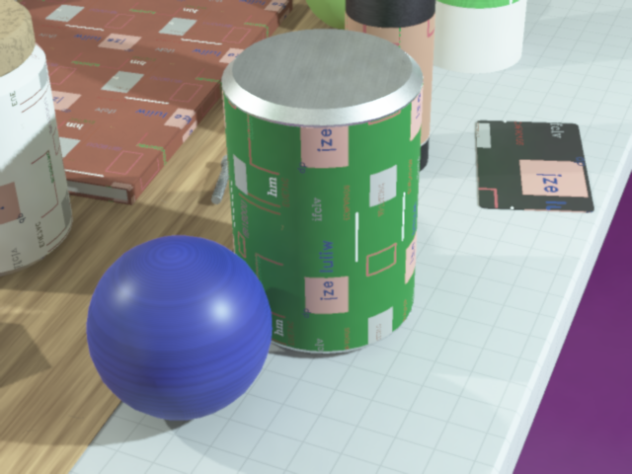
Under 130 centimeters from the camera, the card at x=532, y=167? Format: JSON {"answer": true}
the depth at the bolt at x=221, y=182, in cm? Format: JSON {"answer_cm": 53.5}
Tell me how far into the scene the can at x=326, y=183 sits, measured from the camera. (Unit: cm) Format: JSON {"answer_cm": 38.9}
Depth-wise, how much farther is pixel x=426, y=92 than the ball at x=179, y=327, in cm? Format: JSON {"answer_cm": 16.1}
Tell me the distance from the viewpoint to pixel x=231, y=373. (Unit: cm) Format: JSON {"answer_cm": 38.0}
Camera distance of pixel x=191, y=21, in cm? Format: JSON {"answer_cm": 68.5}
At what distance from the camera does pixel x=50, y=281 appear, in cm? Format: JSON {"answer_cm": 48.1}
